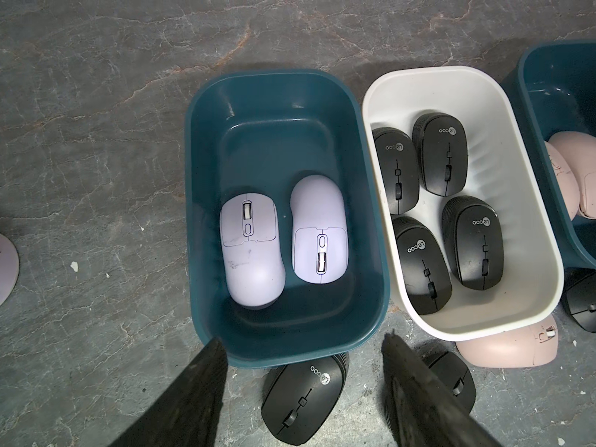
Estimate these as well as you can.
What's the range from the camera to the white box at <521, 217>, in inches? 9.9 in
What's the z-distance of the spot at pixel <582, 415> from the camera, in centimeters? 26.8 cm
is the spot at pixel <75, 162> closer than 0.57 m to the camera yes
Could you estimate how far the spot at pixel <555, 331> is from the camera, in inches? 10.1 in
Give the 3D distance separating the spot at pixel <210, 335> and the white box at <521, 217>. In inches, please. 12.5 in
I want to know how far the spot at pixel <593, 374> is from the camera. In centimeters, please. 27.6 cm
